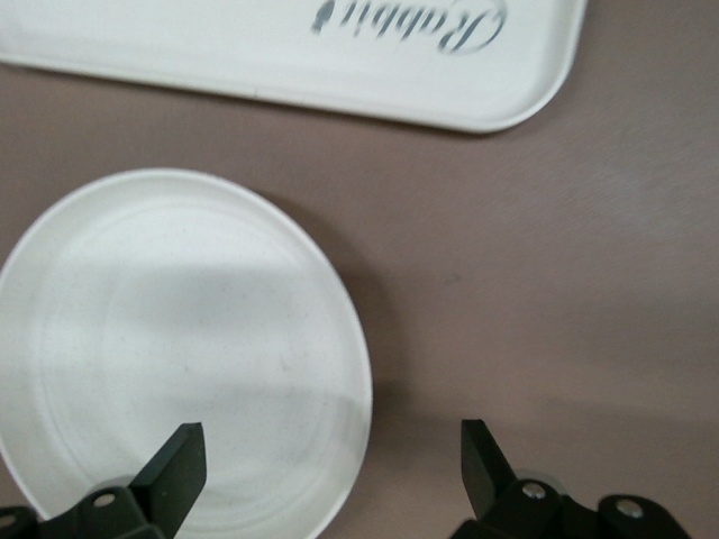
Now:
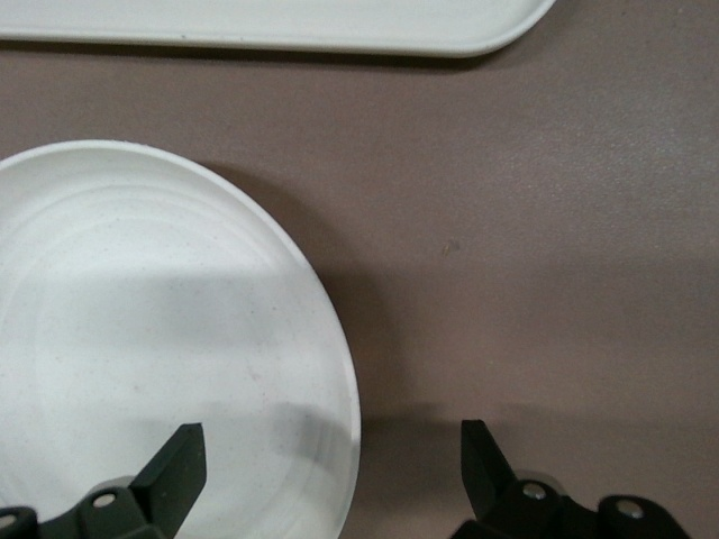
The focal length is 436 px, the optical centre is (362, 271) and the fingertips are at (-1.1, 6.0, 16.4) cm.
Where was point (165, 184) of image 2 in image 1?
[227, 207]
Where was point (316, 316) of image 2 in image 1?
[341, 324]
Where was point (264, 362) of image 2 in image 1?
[294, 357]
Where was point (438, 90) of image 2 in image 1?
[453, 154]
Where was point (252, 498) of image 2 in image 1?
[274, 466]
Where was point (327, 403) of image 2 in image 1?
[344, 394]
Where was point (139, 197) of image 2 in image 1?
[205, 214]
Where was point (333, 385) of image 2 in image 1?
[350, 380]
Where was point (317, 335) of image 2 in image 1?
[341, 339]
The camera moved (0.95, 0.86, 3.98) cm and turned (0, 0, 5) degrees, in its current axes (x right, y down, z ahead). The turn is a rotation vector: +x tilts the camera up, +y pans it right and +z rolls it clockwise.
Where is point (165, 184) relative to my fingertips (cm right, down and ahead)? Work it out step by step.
Match in image 1: (227, 207)
Lens distortion: small
With the camera's turn undone = (227, 207) rotated by (0, 0, -5) degrees = (222, 219)
Disparity in x = 222 - 165 = 57 px
Pixels from centre = 222 - 362 = -140 px
Depth = (focal length × move right - pixels from centre × move ahead) / disparity = (436 × 0.95 - (-140) × 3.98) / 57 = (414.2 - (-557.2)) / 57 = 971.4 / 57 = 17.0 cm
Right of the camera = (x - centre x) × depth / focal length = (165 - 362) × 17.0 / 436 = -7.7 cm
Down from the camera = (y - centre y) × depth / focal length = (184 - 271) × 17.0 / 436 = -3.4 cm
Offset = (right, down, depth) - fingertips = (-7.7, -3.4, 17.0) - (-1.1, 6.0, 16.4) = (-6.6, -9.4, 0.6) cm
Between the fingers? no
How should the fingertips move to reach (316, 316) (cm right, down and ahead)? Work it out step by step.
Match in image 1: (341, 324)
Lens distortion: small
With the camera's turn undone = (341, 324) rotated by (0, 0, -5) degrees = (346, 326)
Disparity in x = 346 - 316 = 30 px
Pixels from centre = 346 - 362 = -16 px
Depth = (focal length × move right - pixels from centre × move ahead) / disparity = (436 × 0.95 - (-16) × 3.98) / 30 = (414.2 - (-63.68)) / 30 = 477.88 / 30 = 15.9 cm
Right of the camera = (x - centre x) × depth / focal length = (316 - 362) × 15.9 / 436 = -1.7 cm
Down from the camera = (y - centre y) × depth / focal length = (316 - 271) × 15.9 / 436 = 1.6 cm
Offset = (right, down, depth) - fingertips = (-1.7, 1.6, 15.9) - (-1.1, 6.0, 16.4) = (-0.6, -4.4, -0.5) cm
Between the fingers? no
